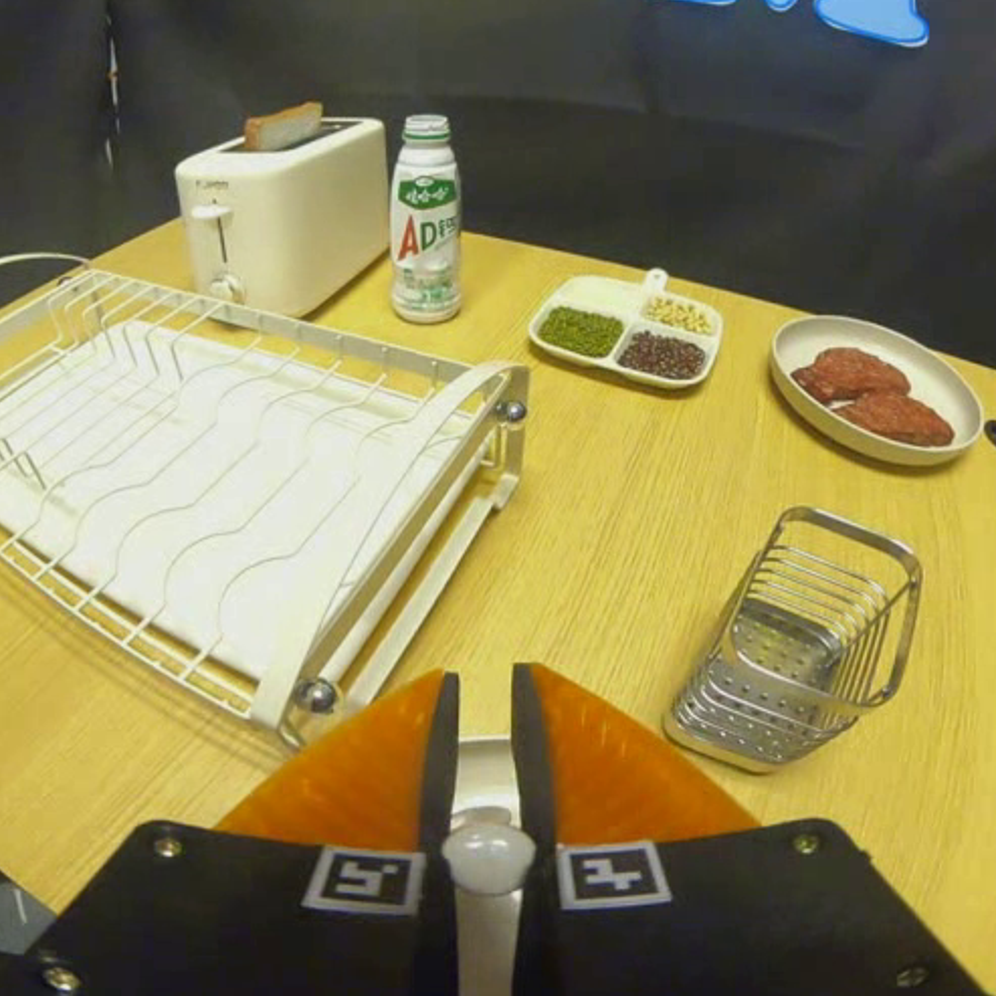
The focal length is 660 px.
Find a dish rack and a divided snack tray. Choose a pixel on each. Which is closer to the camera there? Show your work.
Dish rack: pixel (221, 467), depth ~ 37.5 cm
Divided snack tray: pixel (607, 295), depth ~ 59.3 cm
Comparison: 37.5 < 59.3
Closer: dish rack
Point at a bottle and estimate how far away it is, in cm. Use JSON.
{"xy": [427, 164], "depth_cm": 46.6}
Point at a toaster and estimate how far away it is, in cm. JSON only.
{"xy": [283, 211], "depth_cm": 47.2}
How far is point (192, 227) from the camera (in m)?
0.47
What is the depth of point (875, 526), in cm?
37.2
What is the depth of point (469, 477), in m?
0.39
